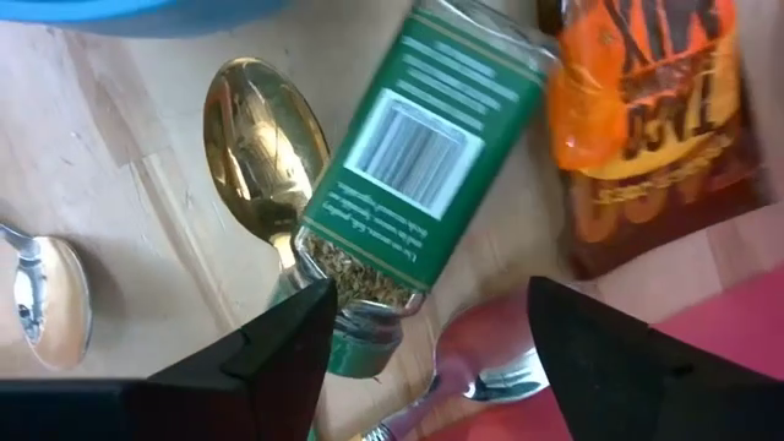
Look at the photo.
> Is the gripper's aim off the small spice jar at (450,104) by no more than 3.9 centimeters? Answer in JSON.
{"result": false}
> What's the range from the camera to the small spice jar at (450,104)? (in centimeters) Answer in JSON.
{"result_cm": 10.0}
